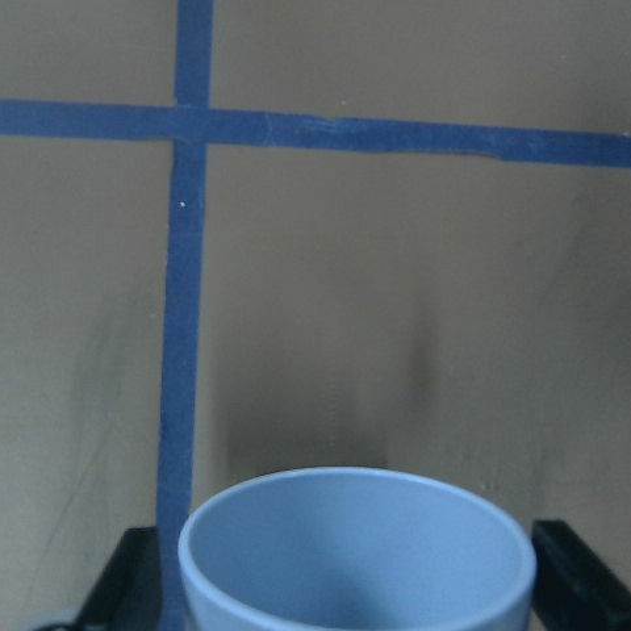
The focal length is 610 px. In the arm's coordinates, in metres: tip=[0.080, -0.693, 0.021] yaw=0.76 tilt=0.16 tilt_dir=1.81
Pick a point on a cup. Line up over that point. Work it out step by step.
Cup: pixel (321, 548)
Going straight down, the gripper lands at: (335, 524)
Gap right in the image ≈ -0.005 m
Gap up in the image ≈ -0.006 m
Image right, in the arm's axes = (cos(yaw), sin(yaw)) = (cos(0.76), sin(0.76)) = (0.725, 0.689)
Image up, in the arm's axes = (-sin(yaw), cos(yaw)) = (-0.689, 0.725)
Move = gap right × image right + gap up × image up = -0.005 × (0.725, 0.689) + (-0.006) × (-0.689, 0.725) = (0.001, -0.008) m
Goal = tip + move = (0.080, -0.693) + (0.001, -0.008) = (0.081, -0.701) m
Length of the move = √(0.001² + (-0.008)²) = 0.008 m
Lined up before the move (within 0.02 m)? 0.008 < 0.02, so yes
